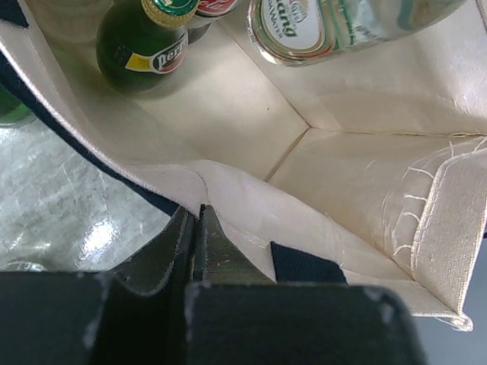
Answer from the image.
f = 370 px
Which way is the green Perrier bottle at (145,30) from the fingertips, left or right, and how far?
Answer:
left by 3.5 cm
